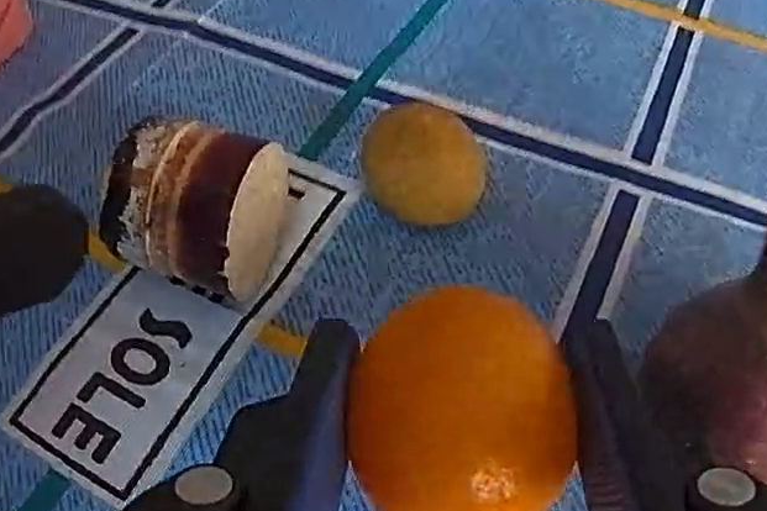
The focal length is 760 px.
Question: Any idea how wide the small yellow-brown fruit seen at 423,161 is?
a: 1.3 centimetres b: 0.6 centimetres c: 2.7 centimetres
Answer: c: 2.7 centimetres

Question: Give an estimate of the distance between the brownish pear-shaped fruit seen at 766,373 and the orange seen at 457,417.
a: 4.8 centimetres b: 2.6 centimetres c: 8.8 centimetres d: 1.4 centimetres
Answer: a: 4.8 centimetres

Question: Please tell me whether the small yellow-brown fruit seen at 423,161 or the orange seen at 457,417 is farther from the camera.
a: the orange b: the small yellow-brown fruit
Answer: b: the small yellow-brown fruit

